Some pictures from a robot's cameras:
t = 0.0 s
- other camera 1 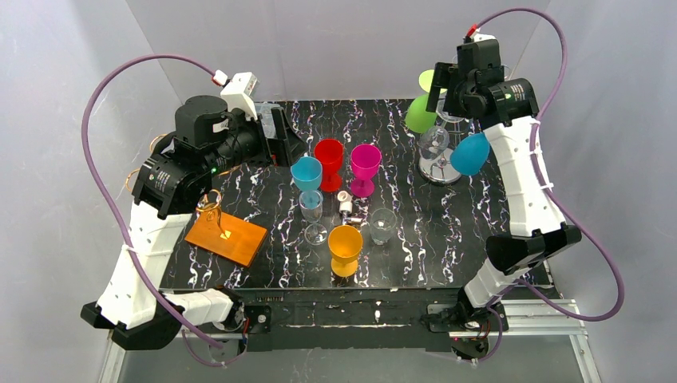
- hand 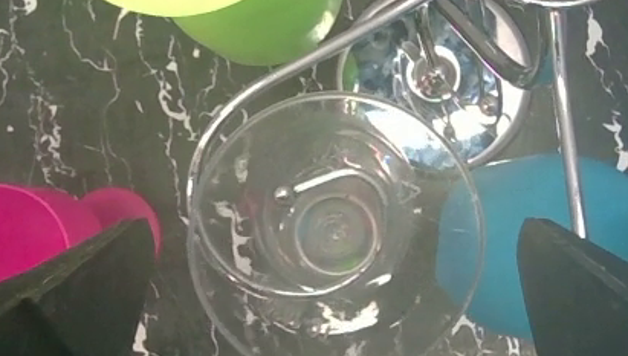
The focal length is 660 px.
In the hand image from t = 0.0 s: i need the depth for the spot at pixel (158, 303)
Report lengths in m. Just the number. 0.507
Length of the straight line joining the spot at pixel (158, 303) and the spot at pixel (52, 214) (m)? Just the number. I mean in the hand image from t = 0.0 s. 0.173
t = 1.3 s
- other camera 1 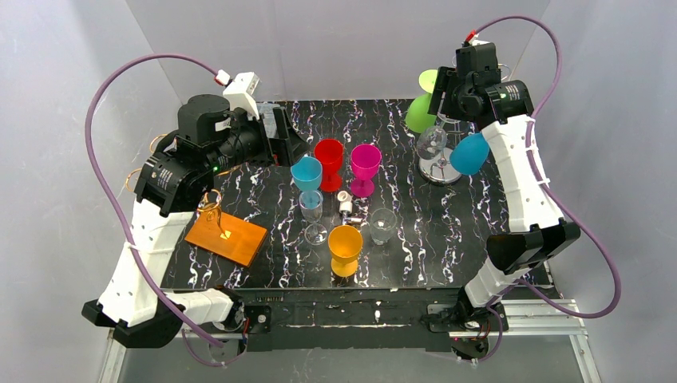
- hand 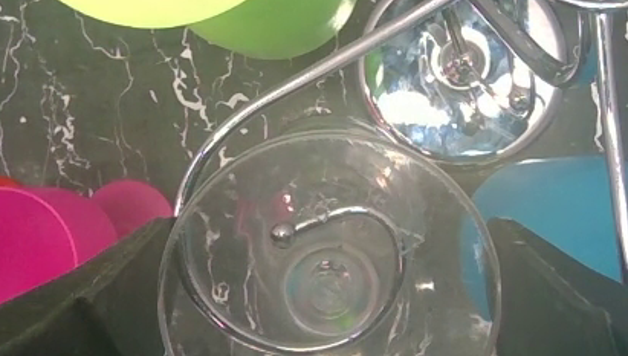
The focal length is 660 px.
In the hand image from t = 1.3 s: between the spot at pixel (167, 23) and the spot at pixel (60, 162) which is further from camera spot at pixel (60, 162)
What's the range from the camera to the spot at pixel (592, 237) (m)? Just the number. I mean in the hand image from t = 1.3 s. 0.202
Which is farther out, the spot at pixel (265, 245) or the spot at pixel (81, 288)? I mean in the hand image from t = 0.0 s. spot at pixel (265, 245)
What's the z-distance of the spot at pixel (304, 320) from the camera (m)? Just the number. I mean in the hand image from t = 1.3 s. 0.132
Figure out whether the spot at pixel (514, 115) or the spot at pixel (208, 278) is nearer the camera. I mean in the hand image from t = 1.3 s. spot at pixel (208, 278)
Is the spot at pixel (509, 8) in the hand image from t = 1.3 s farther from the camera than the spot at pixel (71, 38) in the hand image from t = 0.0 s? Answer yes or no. no
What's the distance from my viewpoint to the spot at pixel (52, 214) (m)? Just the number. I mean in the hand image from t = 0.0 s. 0.353
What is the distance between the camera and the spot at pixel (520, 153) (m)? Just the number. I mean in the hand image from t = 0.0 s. 0.483
